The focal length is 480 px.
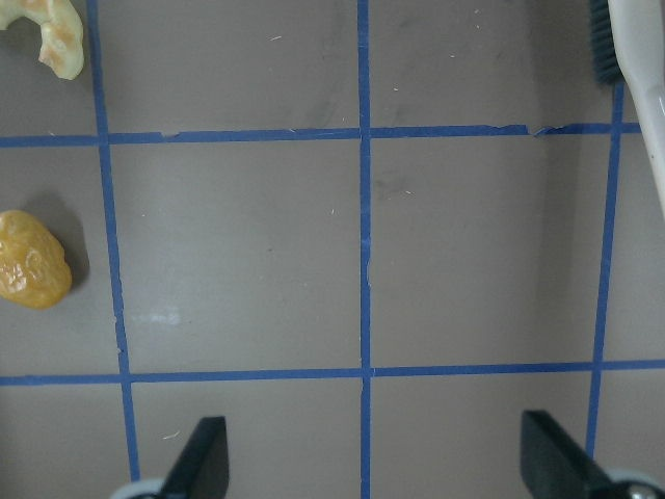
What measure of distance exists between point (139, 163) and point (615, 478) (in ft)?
1.937

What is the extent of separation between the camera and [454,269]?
474 millimetres

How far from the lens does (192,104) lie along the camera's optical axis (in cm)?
44.4

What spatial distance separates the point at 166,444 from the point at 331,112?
37.7cm

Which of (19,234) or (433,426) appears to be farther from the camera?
(433,426)

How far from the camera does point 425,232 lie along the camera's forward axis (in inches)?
18.39

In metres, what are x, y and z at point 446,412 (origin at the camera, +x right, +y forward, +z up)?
(0.117, 0.500, -0.167)

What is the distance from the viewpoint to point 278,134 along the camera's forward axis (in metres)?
0.449

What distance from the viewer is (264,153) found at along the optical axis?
1.484ft

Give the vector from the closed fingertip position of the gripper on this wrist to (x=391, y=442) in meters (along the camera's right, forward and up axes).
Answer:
(0.048, 0.345, -0.143)

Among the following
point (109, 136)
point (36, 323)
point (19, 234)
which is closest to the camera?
point (19, 234)

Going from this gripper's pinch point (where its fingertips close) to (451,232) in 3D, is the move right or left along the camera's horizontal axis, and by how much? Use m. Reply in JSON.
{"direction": "right", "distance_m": 0.102}

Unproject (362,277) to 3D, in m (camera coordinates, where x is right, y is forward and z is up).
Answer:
(0.028, 0.474, -0.025)

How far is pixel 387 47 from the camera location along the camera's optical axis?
437 mm

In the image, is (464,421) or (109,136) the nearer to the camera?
(109,136)

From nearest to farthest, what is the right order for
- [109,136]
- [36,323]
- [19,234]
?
[19,234]
[109,136]
[36,323]

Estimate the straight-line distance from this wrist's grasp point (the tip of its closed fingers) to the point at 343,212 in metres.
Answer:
0.317

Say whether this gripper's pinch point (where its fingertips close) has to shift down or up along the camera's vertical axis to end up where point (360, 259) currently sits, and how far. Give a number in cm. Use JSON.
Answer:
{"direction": "up", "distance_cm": 5.0}

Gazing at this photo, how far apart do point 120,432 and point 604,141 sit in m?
0.561

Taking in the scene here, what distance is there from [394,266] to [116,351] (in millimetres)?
291

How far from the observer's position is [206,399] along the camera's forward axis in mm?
495

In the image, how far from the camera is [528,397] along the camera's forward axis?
49.9 centimetres

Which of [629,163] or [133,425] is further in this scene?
[133,425]

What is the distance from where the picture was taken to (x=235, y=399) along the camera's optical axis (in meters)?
0.495

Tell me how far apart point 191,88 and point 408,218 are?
0.772 feet

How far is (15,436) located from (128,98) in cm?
36.7

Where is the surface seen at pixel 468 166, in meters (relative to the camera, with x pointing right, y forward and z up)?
(0.127, 0.456, 0.080)
